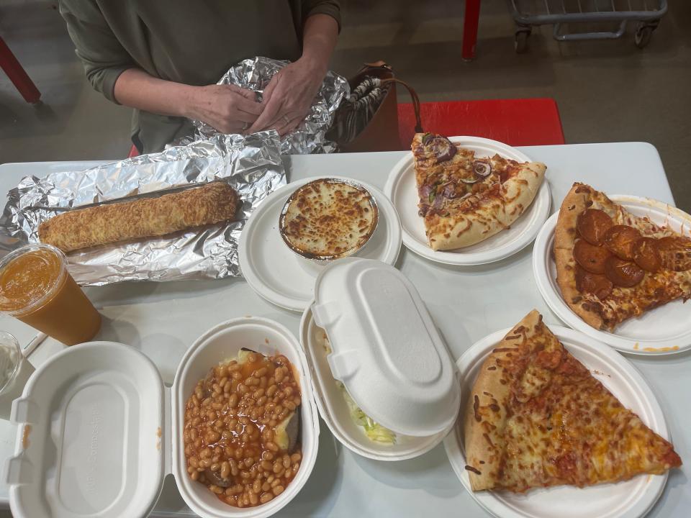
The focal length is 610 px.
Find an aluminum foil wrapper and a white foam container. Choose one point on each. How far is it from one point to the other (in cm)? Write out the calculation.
Aluminum foil wrapper: pixel (308, 126), depth: about 99.4 cm
White foam container: pixel (379, 358), depth: about 56.9 cm
Gap in the image plane: about 32.0 cm
Depth gap = 99.4 - 56.9 = 42.5 cm
Total distance = sqrt(gap in the image plane^2 + depth gap^2) = sqrt(32.0^2 + 42.5^2) = 53.2 cm
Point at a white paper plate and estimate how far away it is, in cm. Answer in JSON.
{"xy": [483, 249], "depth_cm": 80.6}
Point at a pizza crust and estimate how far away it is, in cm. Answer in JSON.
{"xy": [492, 407], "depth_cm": 63.3}
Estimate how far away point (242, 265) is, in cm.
80.3
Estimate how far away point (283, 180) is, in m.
0.904
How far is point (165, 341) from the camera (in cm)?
77.3
